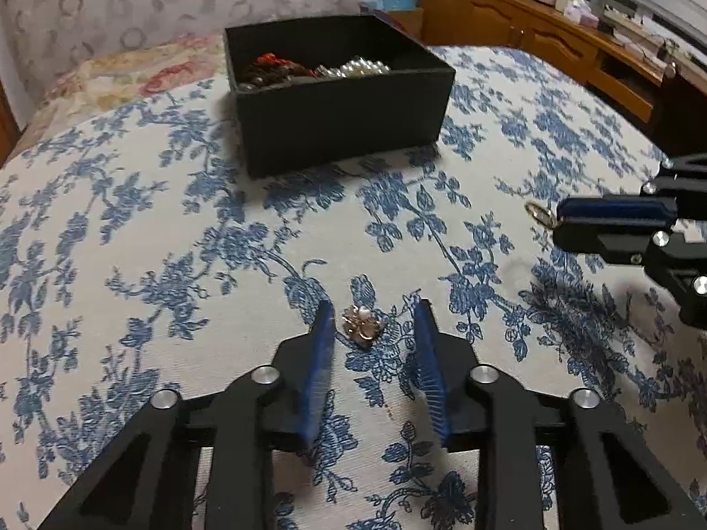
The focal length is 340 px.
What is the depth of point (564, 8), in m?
1.178
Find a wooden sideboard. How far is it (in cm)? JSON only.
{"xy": [543, 25], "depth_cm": 113.5}
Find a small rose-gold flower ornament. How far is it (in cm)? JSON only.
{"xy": [360, 325], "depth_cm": 13.2}
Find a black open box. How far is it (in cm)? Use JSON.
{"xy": [343, 109], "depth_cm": 17.7}
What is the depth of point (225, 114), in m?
0.232
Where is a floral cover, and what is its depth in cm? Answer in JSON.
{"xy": [143, 75], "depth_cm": 87.7}
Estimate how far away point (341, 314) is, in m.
0.142
